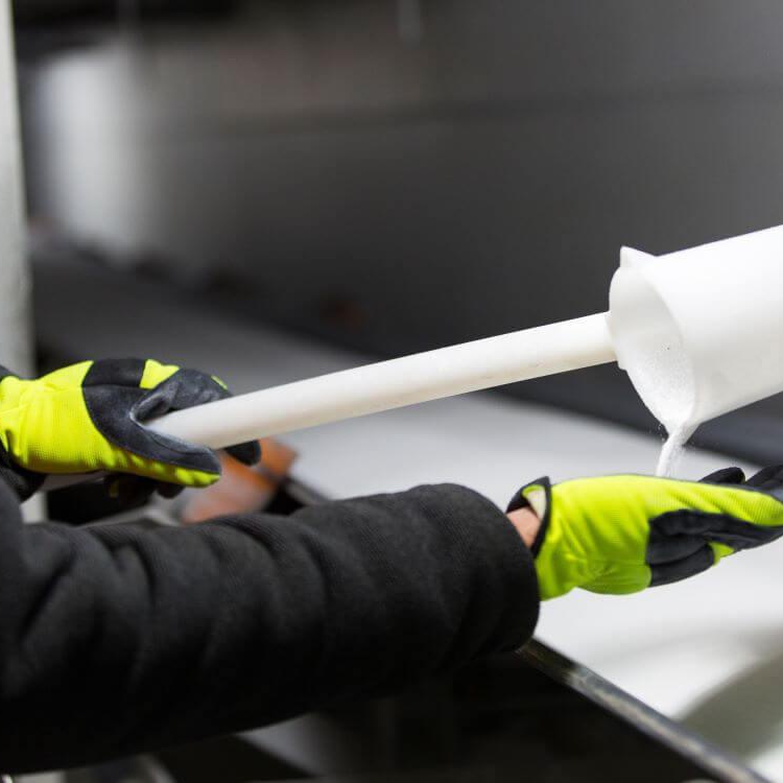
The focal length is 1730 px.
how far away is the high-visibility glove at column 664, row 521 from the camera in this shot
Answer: 106 cm
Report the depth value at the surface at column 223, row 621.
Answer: 98 cm
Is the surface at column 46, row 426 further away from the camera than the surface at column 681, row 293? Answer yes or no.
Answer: yes
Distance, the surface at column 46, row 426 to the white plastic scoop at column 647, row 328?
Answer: 45 cm
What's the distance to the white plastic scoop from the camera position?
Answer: 111 cm
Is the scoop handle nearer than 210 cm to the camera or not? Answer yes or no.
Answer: yes
